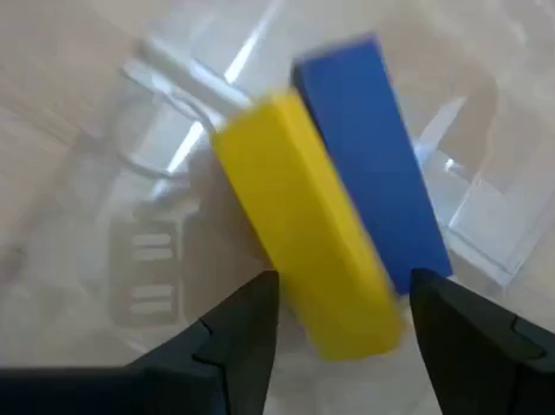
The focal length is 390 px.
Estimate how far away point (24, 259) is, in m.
0.12
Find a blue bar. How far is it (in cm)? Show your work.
Location: (370, 155)
Edges: (343, 178), (414, 154)
Size in the image = √((414 − 343)² + (178 − 154)²) = 75 px
Actual size ≈ 2.1 cm
Depth = focal length × actual size ÷ size in the image = 390 × 2.1 ÷ 75 = 10.9 cm
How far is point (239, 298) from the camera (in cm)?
8.4
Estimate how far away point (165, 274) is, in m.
0.13
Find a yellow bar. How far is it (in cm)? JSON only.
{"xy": [304, 227], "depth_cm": 10.1}
